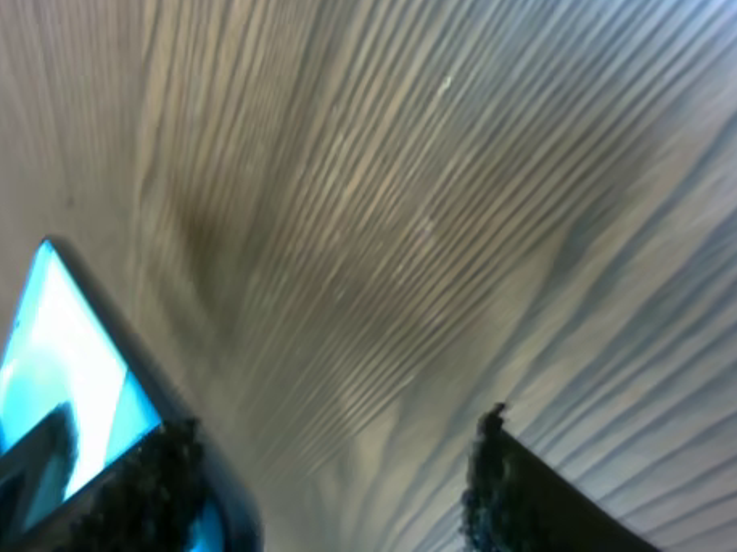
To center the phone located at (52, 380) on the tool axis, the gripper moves 9.2 cm to the left and 3.1 cm down.
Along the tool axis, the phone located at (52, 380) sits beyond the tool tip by 6.0 cm.
